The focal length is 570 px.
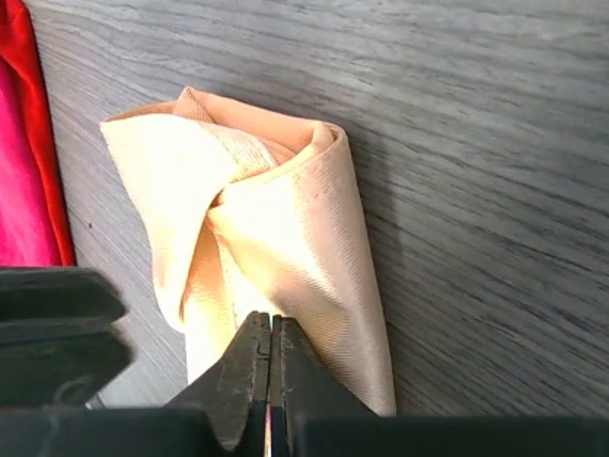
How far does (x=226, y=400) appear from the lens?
0.09m

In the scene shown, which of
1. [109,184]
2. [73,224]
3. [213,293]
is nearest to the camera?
[213,293]

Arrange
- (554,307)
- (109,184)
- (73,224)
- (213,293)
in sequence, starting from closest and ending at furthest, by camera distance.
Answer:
1. (554,307)
2. (213,293)
3. (109,184)
4. (73,224)

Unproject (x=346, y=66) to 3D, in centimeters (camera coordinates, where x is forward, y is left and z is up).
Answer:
(11.8, -0.8, 3.3)

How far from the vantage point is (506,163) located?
94 millimetres

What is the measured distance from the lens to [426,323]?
0.12 m

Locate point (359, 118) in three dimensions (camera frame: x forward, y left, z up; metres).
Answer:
(0.119, -0.011, 0.022)

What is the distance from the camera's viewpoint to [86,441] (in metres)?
0.03

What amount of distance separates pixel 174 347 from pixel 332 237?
0.16 meters

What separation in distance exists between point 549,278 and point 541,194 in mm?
14

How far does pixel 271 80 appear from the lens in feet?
0.46

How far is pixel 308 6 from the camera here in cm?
12.3

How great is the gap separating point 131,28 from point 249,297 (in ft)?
0.38

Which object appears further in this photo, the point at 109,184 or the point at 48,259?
the point at 48,259

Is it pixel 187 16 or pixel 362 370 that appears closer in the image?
pixel 362 370

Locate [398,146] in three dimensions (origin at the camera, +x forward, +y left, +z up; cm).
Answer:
(11.2, -1.8, 1.6)

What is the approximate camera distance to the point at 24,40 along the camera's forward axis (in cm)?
30.2

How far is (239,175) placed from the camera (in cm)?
11.8

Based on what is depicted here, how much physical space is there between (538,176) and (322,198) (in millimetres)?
40

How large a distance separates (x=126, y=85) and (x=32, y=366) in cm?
12.8

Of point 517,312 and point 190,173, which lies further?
point 190,173

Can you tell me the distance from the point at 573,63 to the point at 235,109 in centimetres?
8.0

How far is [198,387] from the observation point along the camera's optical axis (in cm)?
9.2
